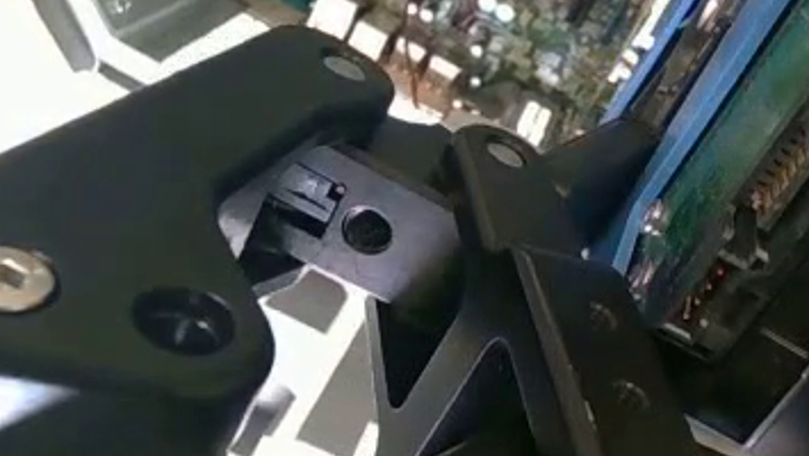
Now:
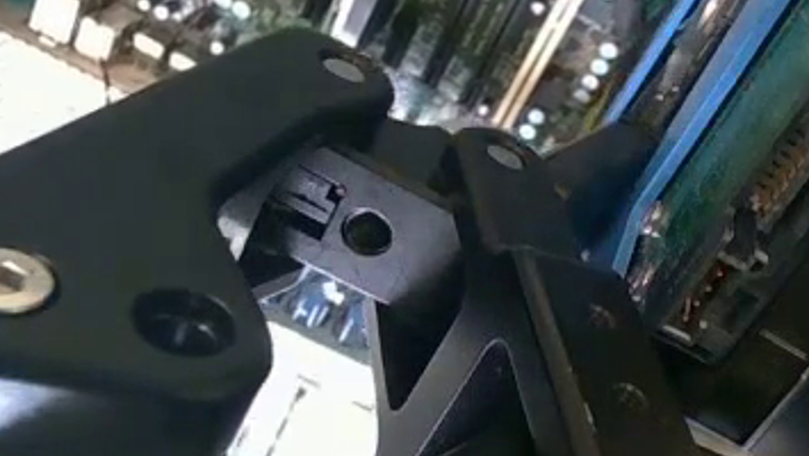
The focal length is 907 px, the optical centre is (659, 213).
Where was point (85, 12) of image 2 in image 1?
[359, 16]
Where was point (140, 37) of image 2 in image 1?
[401, 40]
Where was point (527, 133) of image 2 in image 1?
hidden
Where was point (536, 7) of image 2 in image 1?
hidden
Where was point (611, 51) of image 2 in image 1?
out of view
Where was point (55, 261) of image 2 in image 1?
on the gripper
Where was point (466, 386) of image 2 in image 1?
on the gripper
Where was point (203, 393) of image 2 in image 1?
on the gripper
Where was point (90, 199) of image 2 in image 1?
on the gripper
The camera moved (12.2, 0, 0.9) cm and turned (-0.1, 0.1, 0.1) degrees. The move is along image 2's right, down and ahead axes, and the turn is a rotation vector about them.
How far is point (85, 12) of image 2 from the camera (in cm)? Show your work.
Same point in image 1: (359, 16)
Lens distortion: too large to triangulate
Estimated depth ≈ 40.9 cm
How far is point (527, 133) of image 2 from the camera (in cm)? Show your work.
Same point in image 1: hidden, so can't triangulate
Estimated depth ≈ 44.4 cm
